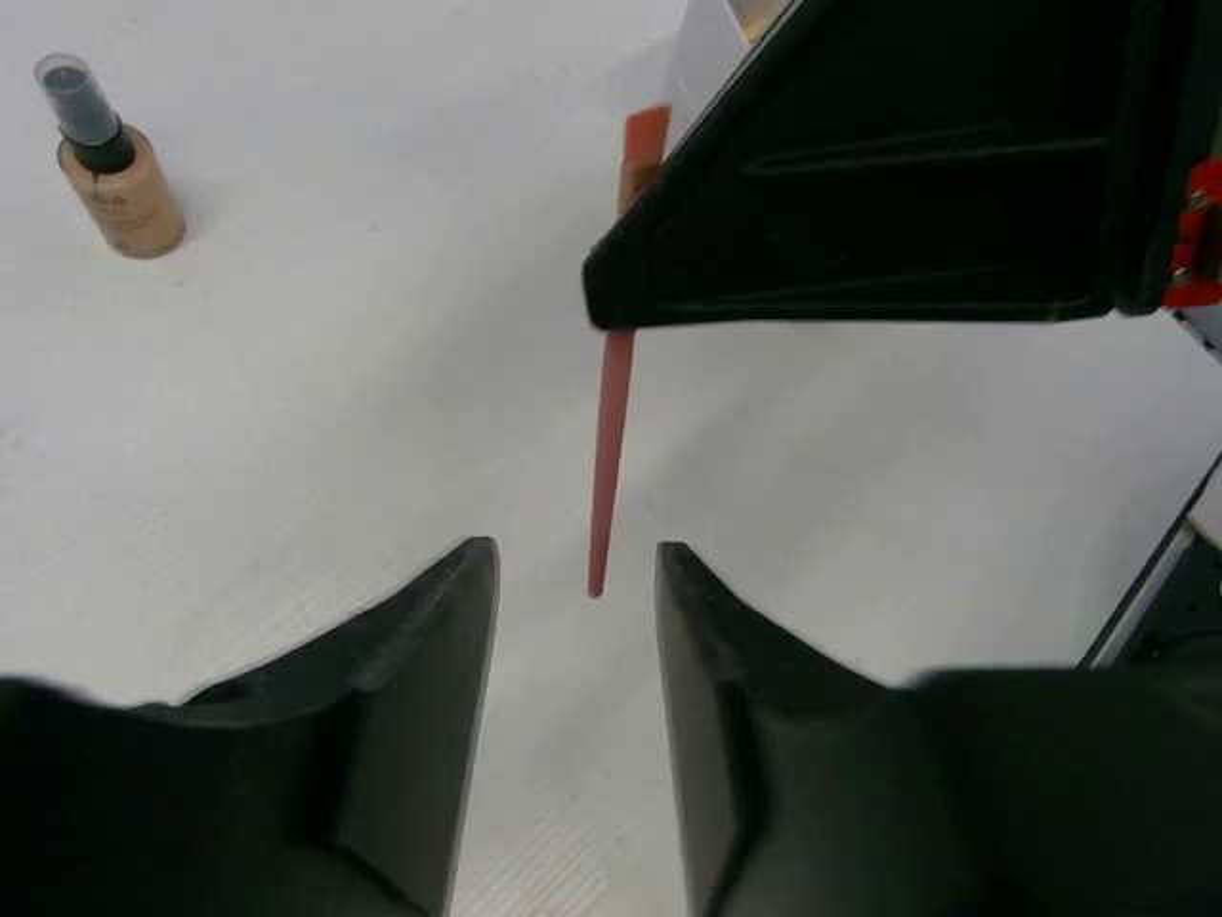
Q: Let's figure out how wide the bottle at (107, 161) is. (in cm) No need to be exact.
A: 3cm
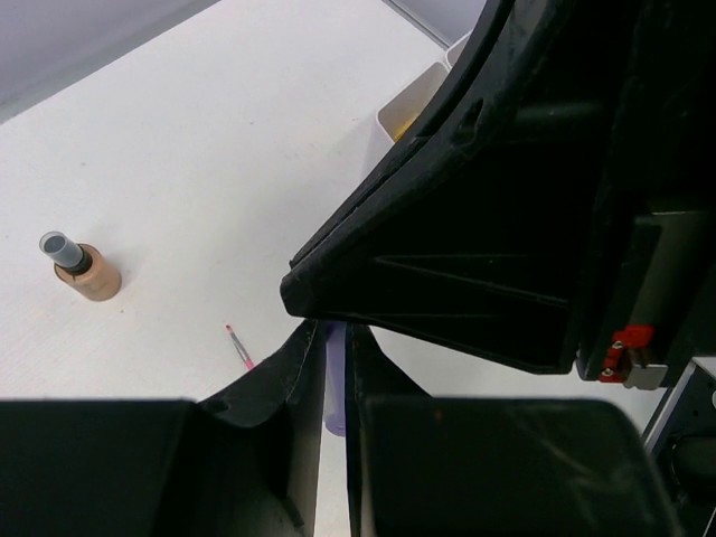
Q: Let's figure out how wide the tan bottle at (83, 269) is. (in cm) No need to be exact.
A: 4cm
